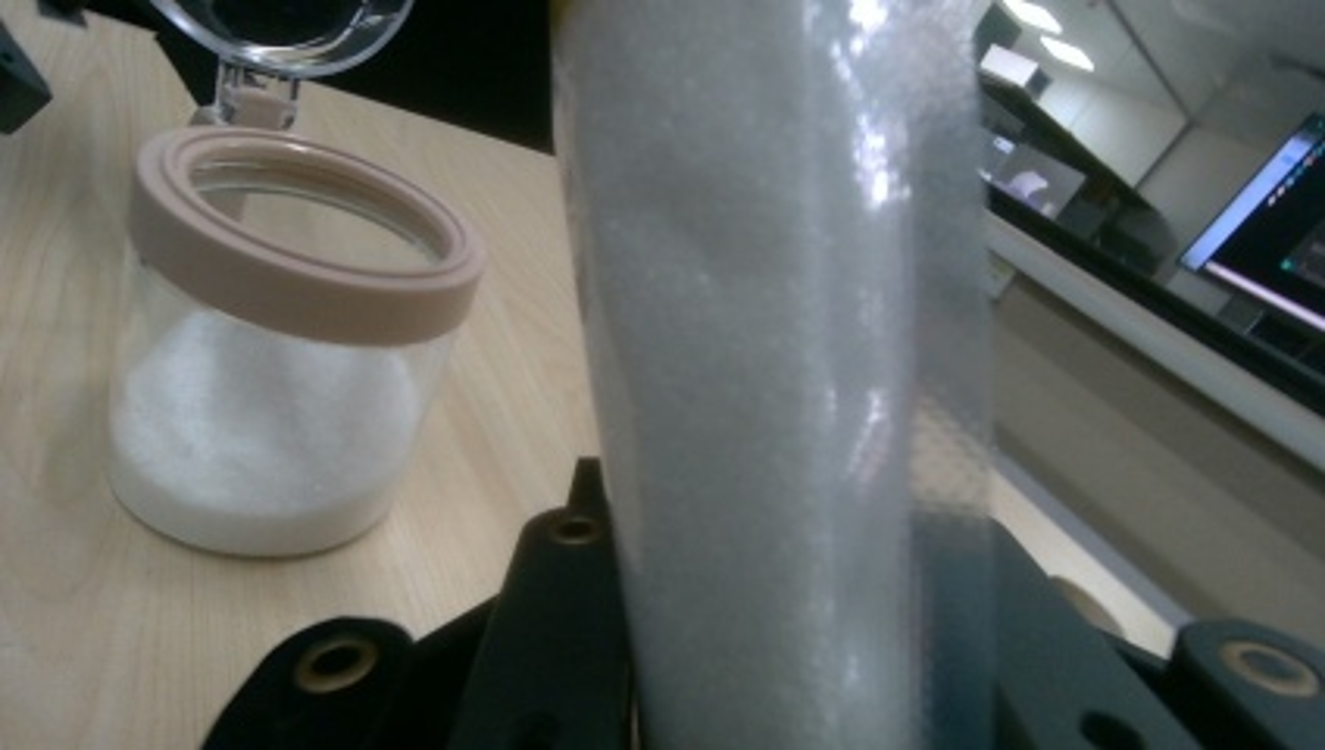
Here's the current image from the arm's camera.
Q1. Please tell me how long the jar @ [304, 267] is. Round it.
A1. 11 cm

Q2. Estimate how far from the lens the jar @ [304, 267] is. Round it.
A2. 14 cm

